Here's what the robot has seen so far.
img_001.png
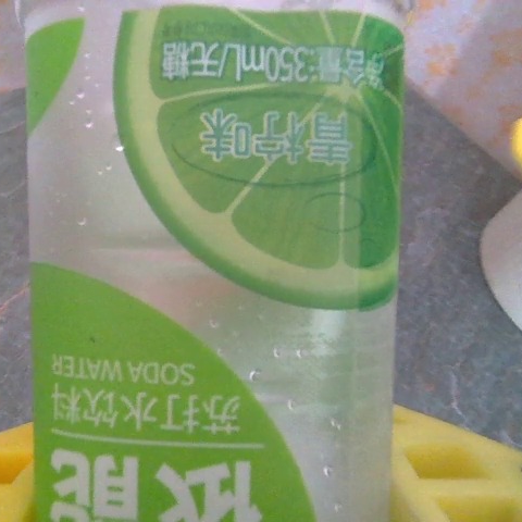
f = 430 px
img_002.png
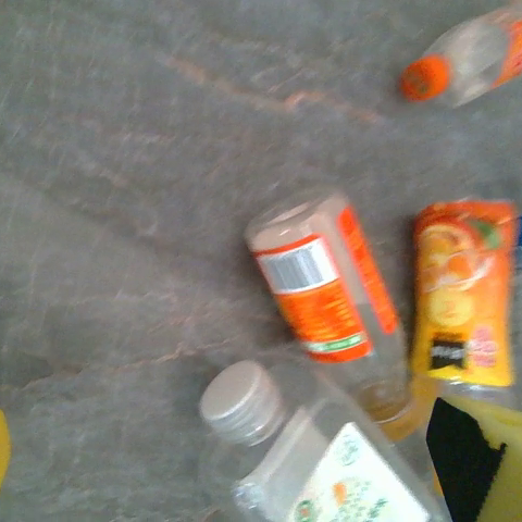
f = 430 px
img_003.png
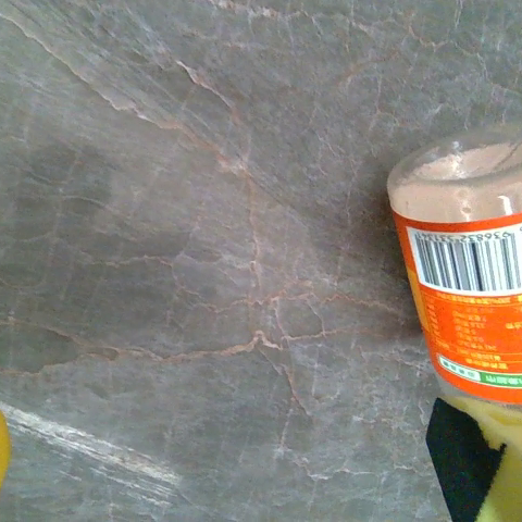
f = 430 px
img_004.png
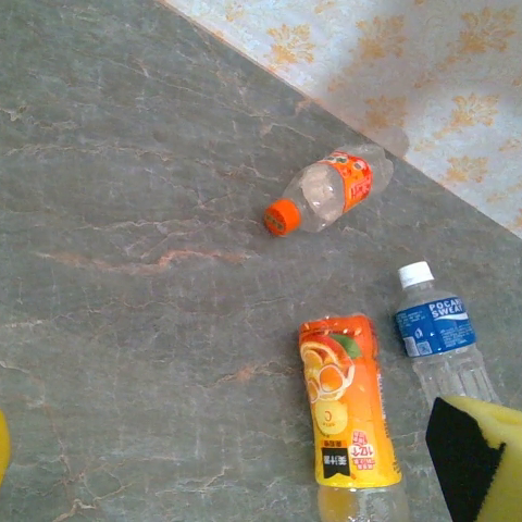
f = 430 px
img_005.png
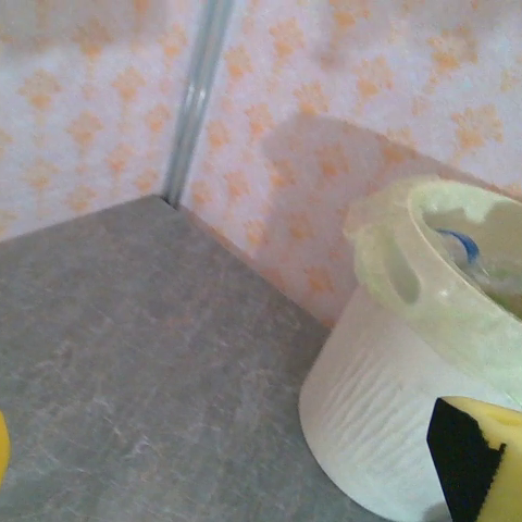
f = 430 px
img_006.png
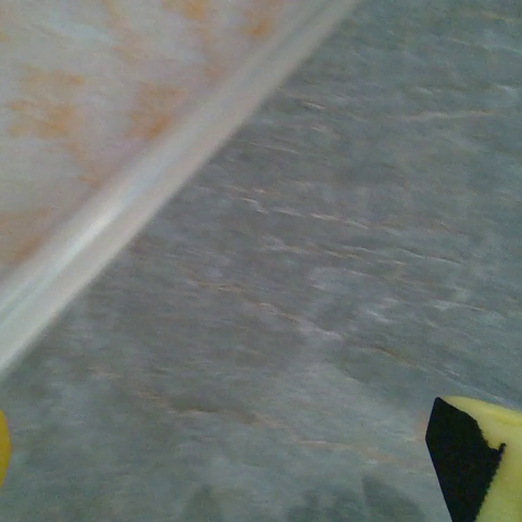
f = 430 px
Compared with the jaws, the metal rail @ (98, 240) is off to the left.
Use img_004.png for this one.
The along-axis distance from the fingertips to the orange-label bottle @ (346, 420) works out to 0.164 m.
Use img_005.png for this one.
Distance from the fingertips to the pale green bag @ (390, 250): 0.322 m.
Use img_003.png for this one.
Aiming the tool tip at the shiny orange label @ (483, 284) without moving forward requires 0.083 m to the right and 0.008 m up.
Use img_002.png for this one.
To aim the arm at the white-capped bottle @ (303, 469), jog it 0.044 m to the right and 0.112 m down.
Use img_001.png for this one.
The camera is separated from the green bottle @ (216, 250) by 0.051 m.
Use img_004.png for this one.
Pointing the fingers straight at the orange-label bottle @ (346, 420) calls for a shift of 0.096 m to the right and 0.170 m down.
